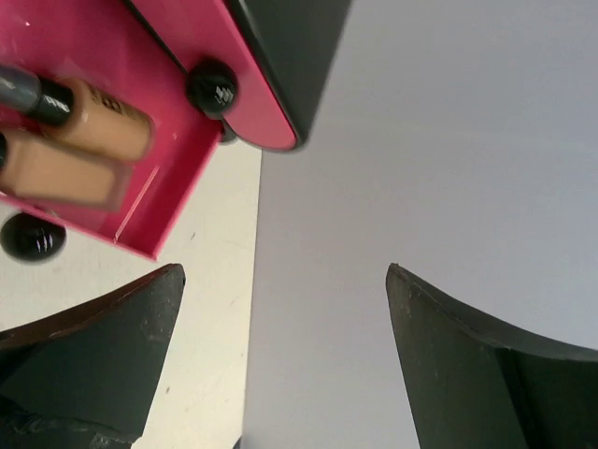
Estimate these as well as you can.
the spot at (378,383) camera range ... 0.611 metres
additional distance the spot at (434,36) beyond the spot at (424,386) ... 0.358 metres
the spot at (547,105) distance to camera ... 0.433 metres
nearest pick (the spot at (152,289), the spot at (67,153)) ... the spot at (152,289)
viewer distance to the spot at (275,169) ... 0.591 metres
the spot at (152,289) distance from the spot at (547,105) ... 0.496 metres
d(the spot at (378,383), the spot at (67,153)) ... 0.573 metres
